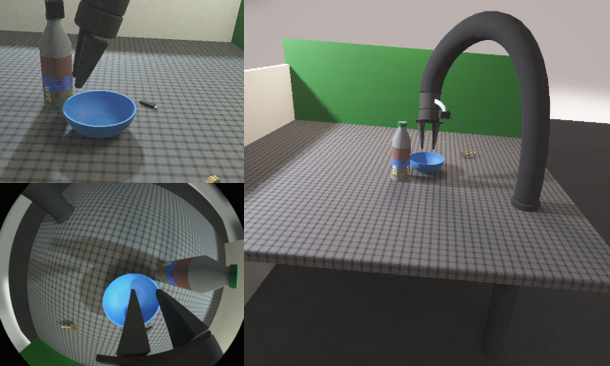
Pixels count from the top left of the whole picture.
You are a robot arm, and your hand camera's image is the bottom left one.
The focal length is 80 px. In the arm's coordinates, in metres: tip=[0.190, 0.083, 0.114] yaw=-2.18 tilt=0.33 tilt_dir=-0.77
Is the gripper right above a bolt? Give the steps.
Bolt: pixel (72, 327)
Spot straight below the gripper: (135, 283)
Error right in the image ≈ -0.200 m
Error up in the image ≈ -0.159 m
Image right, in the arm's axes = (cos(yaw), sin(yaw)) = (cos(-2.18), sin(-2.18)) = (-0.572, -0.820)
Image up, in the arm's axes = (-sin(yaw), cos(yaw)) = (0.820, -0.572)
Move = error right × image right + error up × image up = -0.200 × (-0.572, -0.820) + (-0.159) × (0.820, -0.572) = (-0.016, 0.255) m
Goal = tip + move = (0.190, 0.083) + (-0.016, 0.255) = (0.174, 0.338) m
Distance to move = √((-0.016)² + 0.255²) = 0.256 m
Lined up (within 0.02 m)? 0.256 ≥ 0.02, so no
